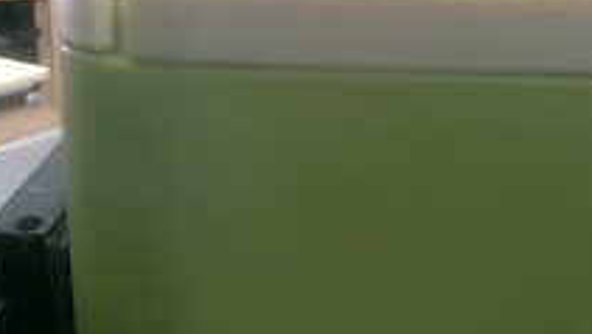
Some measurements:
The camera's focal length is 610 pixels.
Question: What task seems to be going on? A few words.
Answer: Unclear; close view of a container

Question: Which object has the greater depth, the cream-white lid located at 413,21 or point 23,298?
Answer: Point 23,298 is farther.

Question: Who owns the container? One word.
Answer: Unknown

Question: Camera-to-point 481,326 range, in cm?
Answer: 6.3 centimetres.

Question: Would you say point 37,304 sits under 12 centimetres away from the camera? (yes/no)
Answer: Yes.

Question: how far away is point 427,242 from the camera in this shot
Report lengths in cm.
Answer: About 5.9 centimetres from the camera.

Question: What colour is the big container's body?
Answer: The container's body is green.

